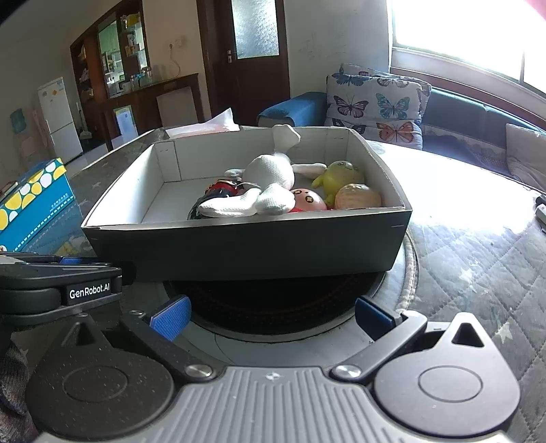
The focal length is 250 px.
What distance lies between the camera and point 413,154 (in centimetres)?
38.5

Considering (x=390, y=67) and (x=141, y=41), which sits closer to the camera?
(x=390, y=67)

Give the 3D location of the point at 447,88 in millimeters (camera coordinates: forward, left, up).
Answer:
(1343, -1313, 1085)

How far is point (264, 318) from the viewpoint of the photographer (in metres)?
0.18

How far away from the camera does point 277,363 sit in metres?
0.15

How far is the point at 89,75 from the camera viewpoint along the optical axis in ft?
7.90

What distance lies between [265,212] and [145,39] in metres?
2.93

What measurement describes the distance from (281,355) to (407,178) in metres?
0.29

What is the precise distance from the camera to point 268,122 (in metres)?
1.18

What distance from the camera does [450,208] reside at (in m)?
0.26

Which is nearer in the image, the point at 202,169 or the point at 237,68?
the point at 202,169

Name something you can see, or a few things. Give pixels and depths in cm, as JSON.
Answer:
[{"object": "round dark turntable", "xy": [273, 307], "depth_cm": 18.3}]

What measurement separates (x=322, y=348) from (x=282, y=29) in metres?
2.06

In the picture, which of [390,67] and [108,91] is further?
[108,91]

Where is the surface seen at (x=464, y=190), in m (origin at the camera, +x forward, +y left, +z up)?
(0.291, -0.280, 0.060)

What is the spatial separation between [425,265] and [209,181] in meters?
0.29

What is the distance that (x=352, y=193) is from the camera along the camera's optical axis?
0.22 meters

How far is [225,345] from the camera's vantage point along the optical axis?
0.531 ft
